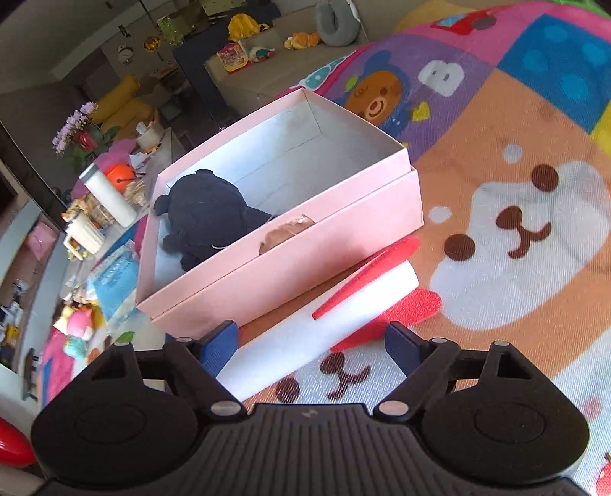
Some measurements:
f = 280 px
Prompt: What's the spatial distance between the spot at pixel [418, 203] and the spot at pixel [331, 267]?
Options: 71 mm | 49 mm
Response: 71 mm

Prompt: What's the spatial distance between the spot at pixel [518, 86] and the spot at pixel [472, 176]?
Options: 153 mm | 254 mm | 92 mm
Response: 92 mm

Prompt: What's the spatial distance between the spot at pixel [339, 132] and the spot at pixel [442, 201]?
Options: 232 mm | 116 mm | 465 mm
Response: 116 mm

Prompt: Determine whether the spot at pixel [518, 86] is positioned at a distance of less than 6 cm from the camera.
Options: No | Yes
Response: No

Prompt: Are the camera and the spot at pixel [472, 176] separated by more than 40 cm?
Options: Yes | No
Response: No

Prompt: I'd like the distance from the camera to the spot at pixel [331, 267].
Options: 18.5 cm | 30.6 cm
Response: 18.5 cm

